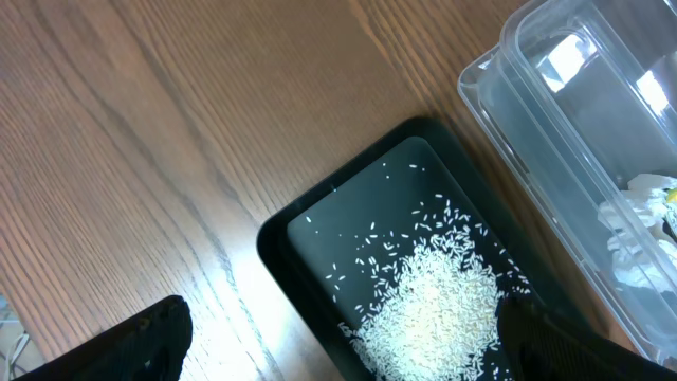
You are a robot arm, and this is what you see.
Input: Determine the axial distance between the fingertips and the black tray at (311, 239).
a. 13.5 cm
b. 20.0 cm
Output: b
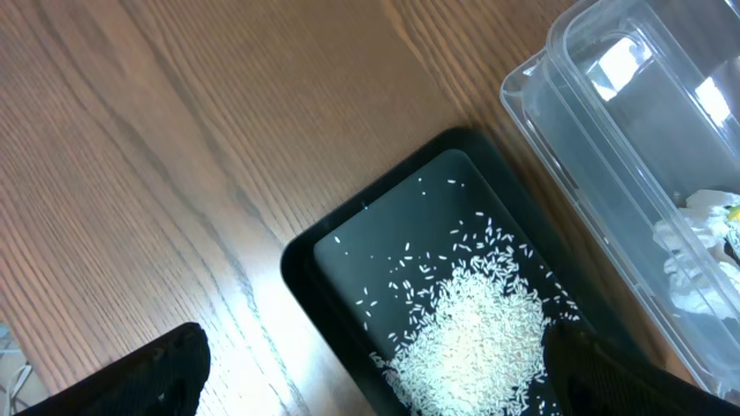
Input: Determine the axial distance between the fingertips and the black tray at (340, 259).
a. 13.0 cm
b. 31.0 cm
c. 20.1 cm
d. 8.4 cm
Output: c
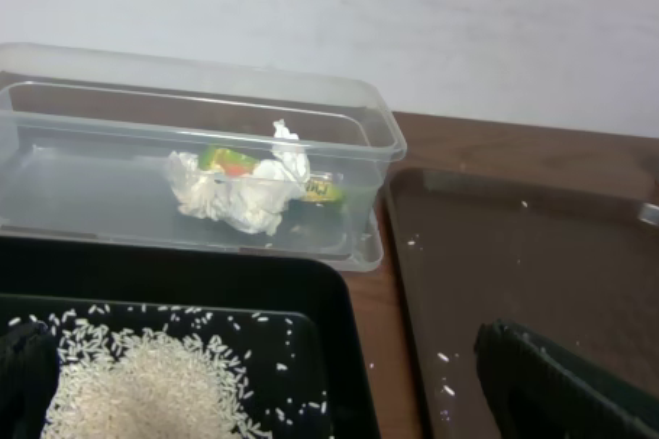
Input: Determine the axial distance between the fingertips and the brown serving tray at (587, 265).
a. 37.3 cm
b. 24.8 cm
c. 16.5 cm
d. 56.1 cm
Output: b
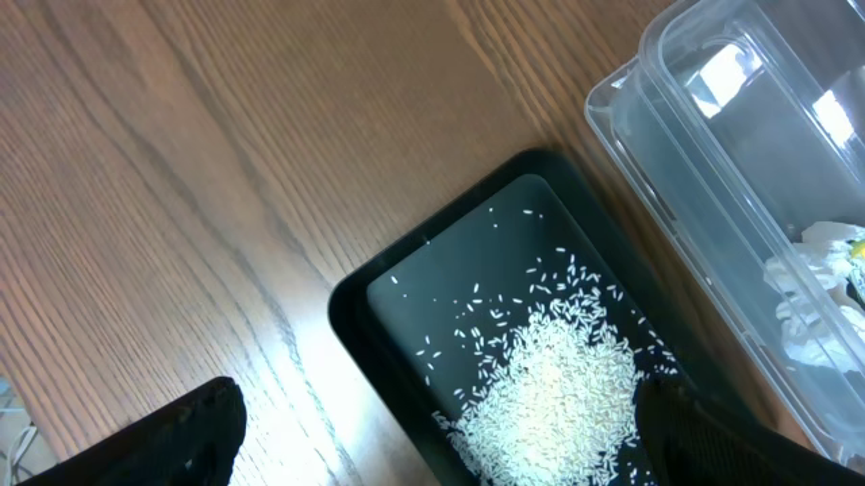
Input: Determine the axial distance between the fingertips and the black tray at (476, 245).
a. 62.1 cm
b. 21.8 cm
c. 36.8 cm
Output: b
